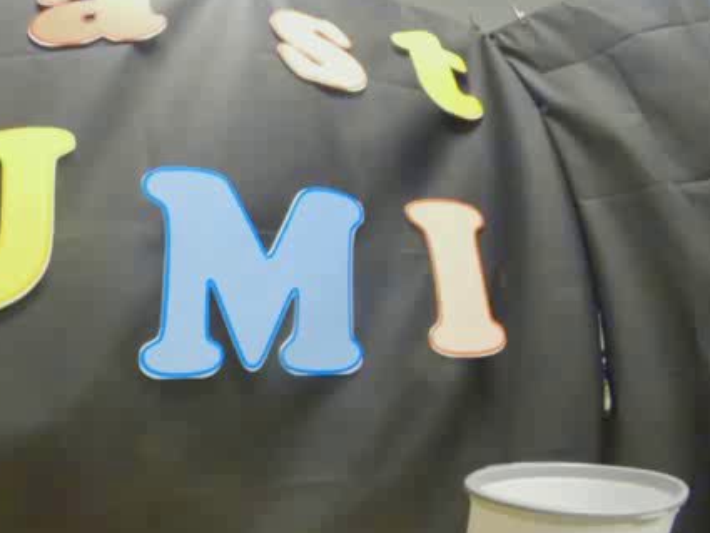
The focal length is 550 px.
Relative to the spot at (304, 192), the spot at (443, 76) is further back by 24.5 cm.
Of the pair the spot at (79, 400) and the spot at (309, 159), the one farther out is the spot at (309, 159).
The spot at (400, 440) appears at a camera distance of 73.7 cm.
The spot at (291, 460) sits 64.7 cm from the camera.
